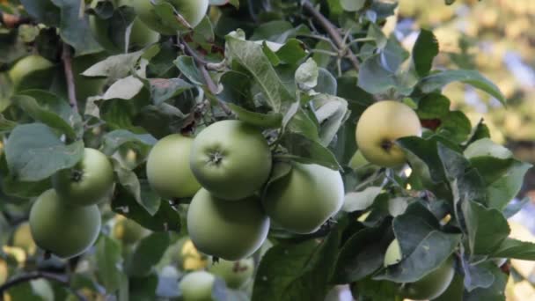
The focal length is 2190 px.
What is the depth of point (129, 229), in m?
2.438
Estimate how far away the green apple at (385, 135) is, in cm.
195.2
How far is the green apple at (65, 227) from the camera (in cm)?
189.3
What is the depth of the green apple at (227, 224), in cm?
178.2
